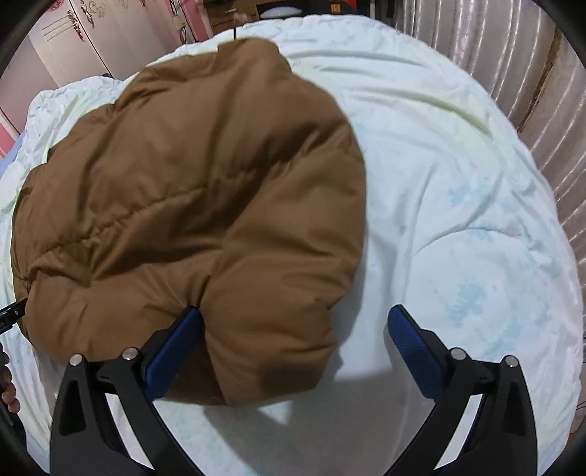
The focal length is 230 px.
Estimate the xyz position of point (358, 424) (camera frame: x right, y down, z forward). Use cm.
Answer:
(4.4, 12.6, 11.1)

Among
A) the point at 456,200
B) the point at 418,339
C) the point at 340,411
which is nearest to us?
the point at 418,339

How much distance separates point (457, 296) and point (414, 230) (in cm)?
6.3

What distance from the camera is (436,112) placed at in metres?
0.200

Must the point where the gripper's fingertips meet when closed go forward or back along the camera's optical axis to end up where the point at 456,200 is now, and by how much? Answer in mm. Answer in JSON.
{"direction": "forward", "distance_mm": 30}

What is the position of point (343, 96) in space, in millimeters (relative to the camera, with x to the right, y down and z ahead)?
(60, -177, 228)

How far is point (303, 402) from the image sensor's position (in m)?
0.124

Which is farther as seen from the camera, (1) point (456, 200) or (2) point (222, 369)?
(1) point (456, 200)

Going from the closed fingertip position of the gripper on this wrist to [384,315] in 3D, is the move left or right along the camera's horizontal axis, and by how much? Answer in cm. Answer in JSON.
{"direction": "right", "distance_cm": 6.1}

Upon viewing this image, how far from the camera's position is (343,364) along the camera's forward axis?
131mm

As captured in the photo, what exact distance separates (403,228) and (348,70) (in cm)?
25.5

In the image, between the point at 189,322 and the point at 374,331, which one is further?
the point at 374,331

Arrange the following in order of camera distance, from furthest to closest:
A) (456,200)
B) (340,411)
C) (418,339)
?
1. (456,200)
2. (340,411)
3. (418,339)

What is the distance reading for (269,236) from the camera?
11.1cm

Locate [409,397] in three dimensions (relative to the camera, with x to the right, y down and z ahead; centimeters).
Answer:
(8.0, 10.9, 11.3)

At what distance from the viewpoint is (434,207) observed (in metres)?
0.160

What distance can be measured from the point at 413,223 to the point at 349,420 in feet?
0.505

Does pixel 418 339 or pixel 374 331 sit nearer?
pixel 418 339

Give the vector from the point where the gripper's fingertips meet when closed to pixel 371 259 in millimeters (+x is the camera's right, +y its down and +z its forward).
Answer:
(54, -23, 26)

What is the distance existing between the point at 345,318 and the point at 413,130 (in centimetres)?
19.9

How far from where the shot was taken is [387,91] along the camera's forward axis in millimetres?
222

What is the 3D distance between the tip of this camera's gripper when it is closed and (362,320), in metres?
0.049

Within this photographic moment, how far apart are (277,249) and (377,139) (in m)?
0.162

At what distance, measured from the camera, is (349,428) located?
111 millimetres

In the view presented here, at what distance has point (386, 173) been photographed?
179mm

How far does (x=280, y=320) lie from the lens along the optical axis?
0.319ft

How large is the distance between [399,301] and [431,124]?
20.0cm
